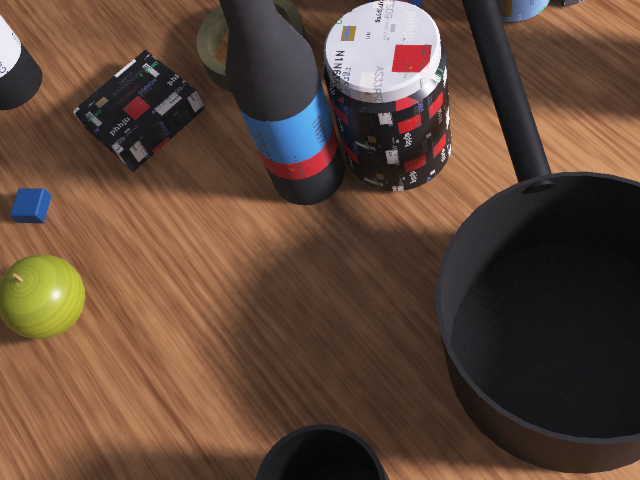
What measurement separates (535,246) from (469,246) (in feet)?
0.27

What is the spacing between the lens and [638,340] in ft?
1.77

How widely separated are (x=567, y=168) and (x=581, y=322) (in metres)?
0.13

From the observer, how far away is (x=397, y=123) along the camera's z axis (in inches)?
21.39

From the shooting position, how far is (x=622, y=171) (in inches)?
23.72

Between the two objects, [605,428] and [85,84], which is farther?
[85,84]

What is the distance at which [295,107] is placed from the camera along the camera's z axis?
0.53 metres

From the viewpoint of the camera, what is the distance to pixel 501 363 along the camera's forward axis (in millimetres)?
549

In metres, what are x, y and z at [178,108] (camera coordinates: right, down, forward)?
(-0.119, -0.111, 0.676)

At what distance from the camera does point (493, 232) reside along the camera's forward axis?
0.54 m

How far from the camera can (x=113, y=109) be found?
68.3 centimetres

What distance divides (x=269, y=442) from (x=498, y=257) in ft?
0.68

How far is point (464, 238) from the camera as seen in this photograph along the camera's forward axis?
20.07 inches

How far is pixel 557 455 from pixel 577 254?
162 millimetres

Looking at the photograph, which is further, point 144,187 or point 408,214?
point 144,187

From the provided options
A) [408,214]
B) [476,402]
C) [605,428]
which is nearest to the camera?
[476,402]

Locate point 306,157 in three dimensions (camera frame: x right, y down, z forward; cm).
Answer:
(-1.0, -6.0, 58.0)

